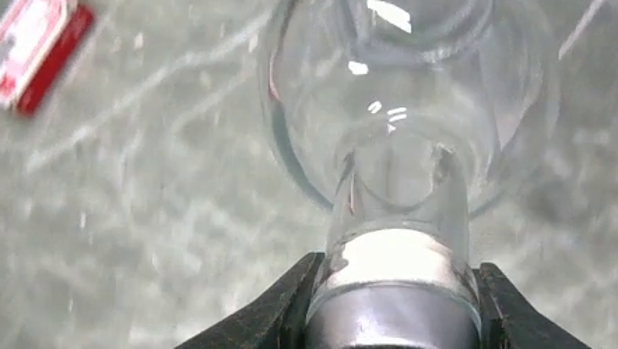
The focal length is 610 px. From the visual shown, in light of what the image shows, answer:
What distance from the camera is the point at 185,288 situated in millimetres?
323

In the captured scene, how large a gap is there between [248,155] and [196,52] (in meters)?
0.07

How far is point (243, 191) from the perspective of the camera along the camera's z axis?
323mm

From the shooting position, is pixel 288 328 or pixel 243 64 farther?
pixel 243 64

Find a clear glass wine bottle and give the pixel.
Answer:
[413, 77]

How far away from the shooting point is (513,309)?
3.99 inches

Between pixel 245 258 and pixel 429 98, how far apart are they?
0.591 feet

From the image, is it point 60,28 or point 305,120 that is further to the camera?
point 60,28

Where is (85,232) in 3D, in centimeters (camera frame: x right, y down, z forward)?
(-11.5, 3.1, 34.7)

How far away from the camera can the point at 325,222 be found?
0.31 m

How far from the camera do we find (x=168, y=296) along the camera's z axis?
0.33 m

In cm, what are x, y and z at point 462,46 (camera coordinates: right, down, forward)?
(4.0, -3.3, 15.5)

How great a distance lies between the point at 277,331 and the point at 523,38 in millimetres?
102

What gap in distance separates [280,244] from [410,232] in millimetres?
191

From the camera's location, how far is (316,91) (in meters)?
0.17

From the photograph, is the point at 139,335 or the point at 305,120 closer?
the point at 305,120

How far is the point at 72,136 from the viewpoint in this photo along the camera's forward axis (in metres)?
0.36

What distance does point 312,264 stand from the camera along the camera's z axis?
0.14 meters
